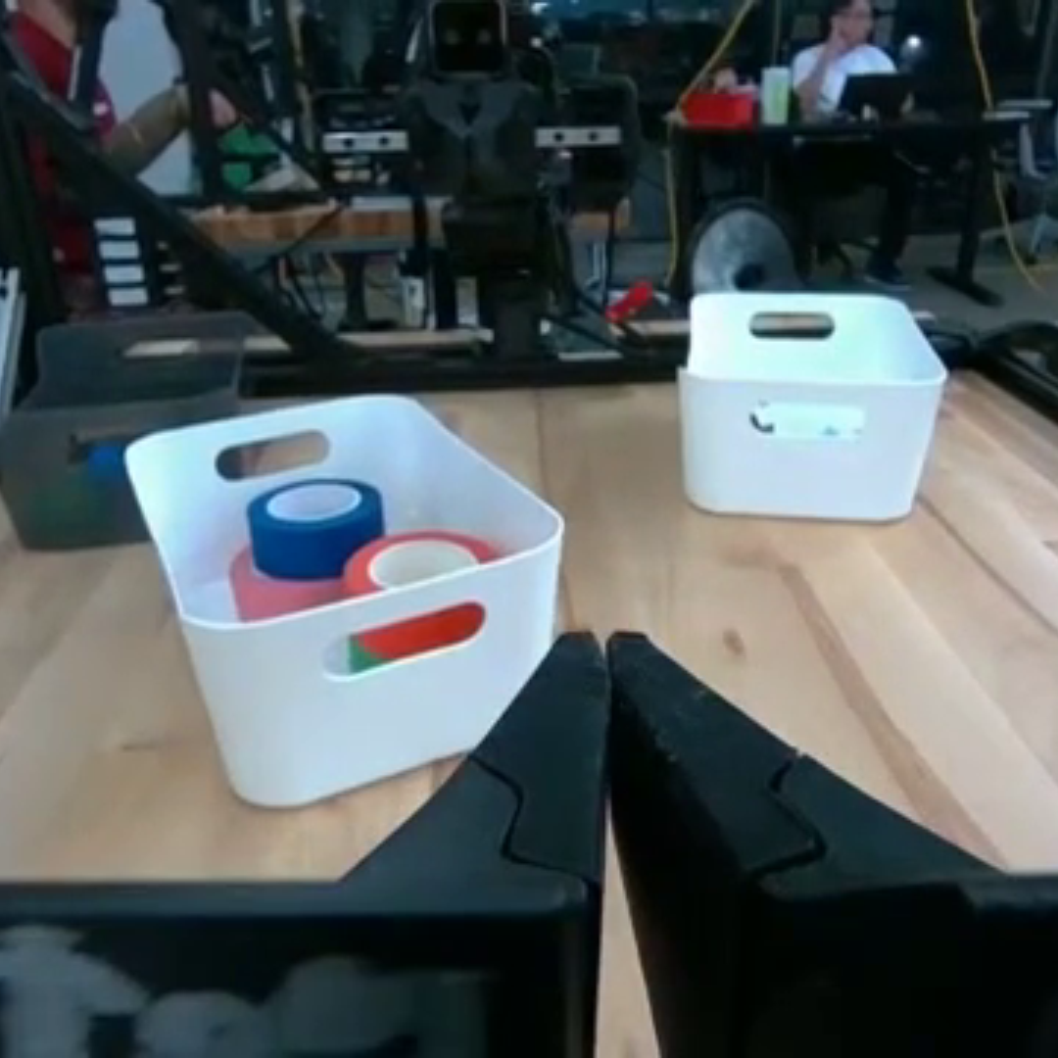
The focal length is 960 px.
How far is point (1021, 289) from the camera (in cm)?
441.0
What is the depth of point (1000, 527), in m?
0.508
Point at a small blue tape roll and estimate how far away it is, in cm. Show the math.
Pixel: (315, 518)
Opposite edges: (251, 529), (383, 529)
Span in pixels = 383 - 251 = 132 px
Actual span ~ 5.7 cm
Distance from the camera = focal length * actual span / span in pixels = 960 * 5.7 / 132 = 41.5 cm
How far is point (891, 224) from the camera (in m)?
4.030
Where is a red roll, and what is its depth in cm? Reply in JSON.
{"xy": [401, 559], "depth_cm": 38.8}
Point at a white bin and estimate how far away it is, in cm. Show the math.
Pixel: (321, 730)
Opposite edges: (187, 633), (556, 512)
Span in pixels = sqrt((556 - 187)**2 + (633 - 512)**2) = 388 px
Actual span ~ 13.6 cm
Distance from the camera = focal length * actual span / span in pixels = 960 * 13.6 / 388 = 33.6 cm
